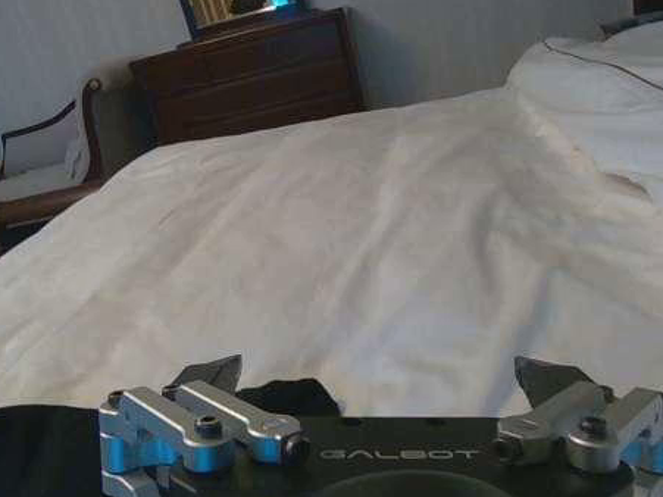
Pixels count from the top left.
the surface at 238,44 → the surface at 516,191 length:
2.510 m.
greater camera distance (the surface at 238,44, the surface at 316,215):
The surface at 238,44.
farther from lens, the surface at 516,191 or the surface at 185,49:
The surface at 185,49.
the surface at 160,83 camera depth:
3.047 m.
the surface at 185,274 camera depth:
0.759 m.
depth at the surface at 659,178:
0.585 m.
